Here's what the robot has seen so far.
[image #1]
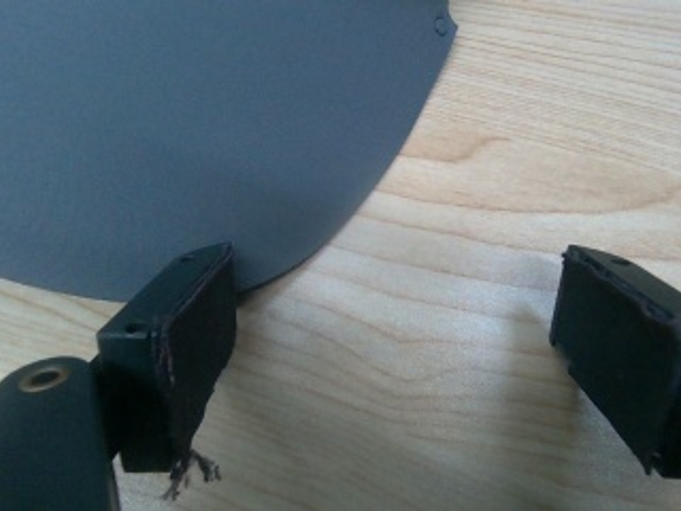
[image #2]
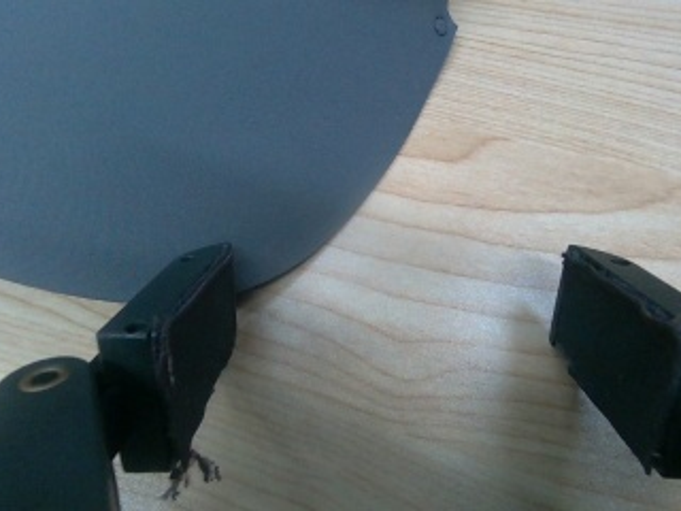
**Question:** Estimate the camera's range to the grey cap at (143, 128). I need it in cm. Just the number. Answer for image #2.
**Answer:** 10.4

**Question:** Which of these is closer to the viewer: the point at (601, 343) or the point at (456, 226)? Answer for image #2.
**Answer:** point at (601, 343)

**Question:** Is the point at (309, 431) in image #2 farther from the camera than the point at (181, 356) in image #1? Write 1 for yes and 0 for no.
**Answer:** 1

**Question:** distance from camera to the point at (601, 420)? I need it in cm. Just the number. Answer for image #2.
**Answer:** 9.5

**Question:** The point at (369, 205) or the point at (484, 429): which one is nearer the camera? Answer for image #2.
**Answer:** point at (484, 429)

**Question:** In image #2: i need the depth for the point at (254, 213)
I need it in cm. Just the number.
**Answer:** 11.2

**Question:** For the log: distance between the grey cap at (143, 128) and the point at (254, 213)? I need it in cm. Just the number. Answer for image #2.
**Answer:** 3.1

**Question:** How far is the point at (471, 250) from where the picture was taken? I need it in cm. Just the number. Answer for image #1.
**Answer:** 11.5

